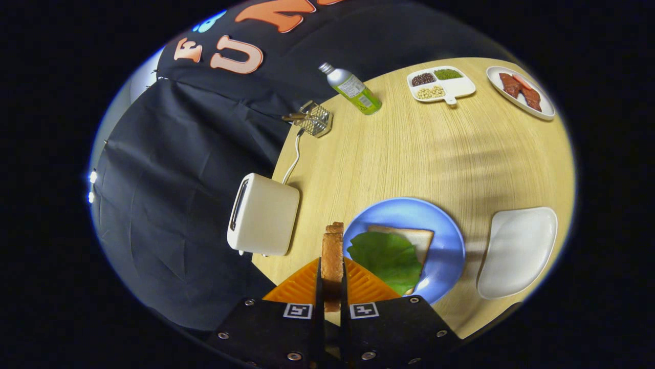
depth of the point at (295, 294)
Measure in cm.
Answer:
~8 cm.
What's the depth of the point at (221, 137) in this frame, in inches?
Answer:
~33 in.
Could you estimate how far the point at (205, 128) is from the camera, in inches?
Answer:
~30 in.
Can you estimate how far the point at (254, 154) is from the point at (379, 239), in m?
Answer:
~1.04 m.
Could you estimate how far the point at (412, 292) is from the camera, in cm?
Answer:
~18 cm.
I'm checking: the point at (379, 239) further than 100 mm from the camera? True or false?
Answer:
True.
